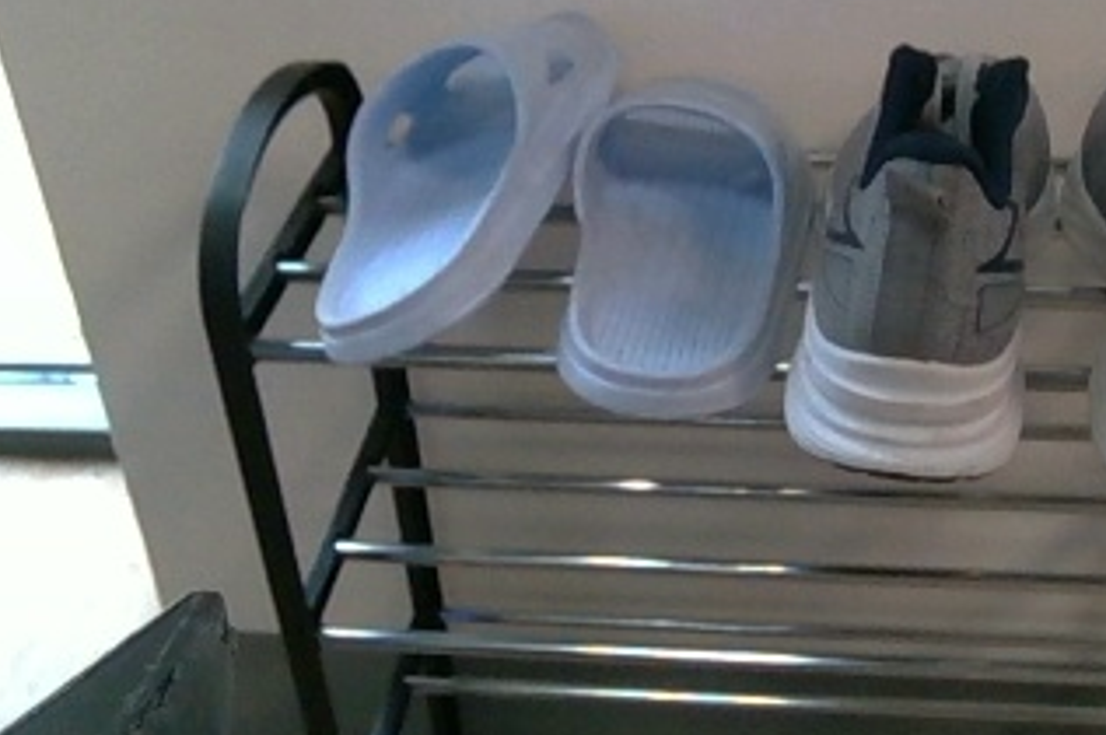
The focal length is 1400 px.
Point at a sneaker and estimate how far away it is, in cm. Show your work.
Location: (904, 365)
Edge pixels: (896, 474), (943, 57)
Size in pixels = sqrt((943 - 896)**2 + (474 - 57)**2) = 420 px
Physical size ~ 14.6 cm
Depth = focal length * physical size / size in pixels = 1400 * 14.6 / 420 = 48.7 cm
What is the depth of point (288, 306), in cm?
68.7
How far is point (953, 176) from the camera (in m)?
0.45
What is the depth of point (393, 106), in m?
0.55
